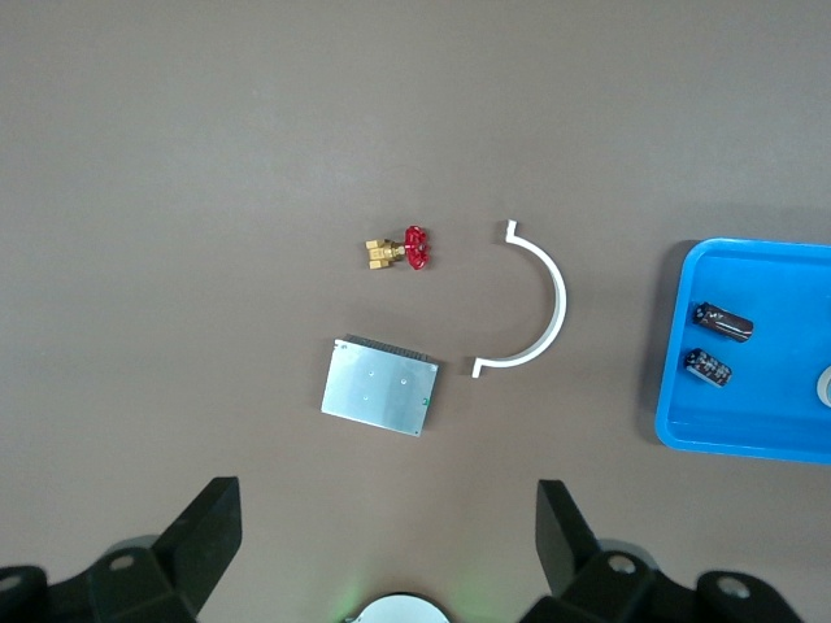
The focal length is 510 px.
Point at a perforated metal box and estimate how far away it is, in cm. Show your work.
Pixel: (379, 383)
Opposite edges: (328, 371), (430, 397)
Apparent size = √((430 - 328)² + (397 - 371)²) = 105 px
Physical size ≈ 13.0 cm
Depth = focal length × physical size / apparent size = 510 × 13.0 / 105 = 63.1 cm
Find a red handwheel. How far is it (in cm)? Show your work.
Pixel: (417, 247)
Opposite edges: (416, 226), (416, 269)
Apparent size = 269 - 226 = 43 px
Physical size ≈ 5.0 cm
Depth = focal length × physical size / apparent size = 510 × 5.0 / 43 = 59.3 cm
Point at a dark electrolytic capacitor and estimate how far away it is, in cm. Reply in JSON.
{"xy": [710, 317], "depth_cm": 59.0}
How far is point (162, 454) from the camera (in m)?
0.706
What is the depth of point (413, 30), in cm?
58.0
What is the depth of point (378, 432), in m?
0.678
